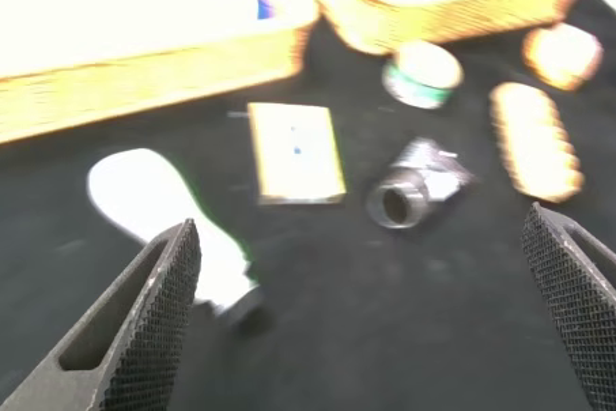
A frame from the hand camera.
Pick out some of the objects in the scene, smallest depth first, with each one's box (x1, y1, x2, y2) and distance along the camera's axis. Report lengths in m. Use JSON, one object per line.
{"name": "silver metal pipe fitting", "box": [367, 137, 473, 229], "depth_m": 0.380}
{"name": "small round bread", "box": [491, 83, 583, 203], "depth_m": 0.445}
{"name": "white green round container", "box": [382, 41, 462, 109], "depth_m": 0.446}
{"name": "small round bread", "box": [524, 23, 602, 90], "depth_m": 0.542}

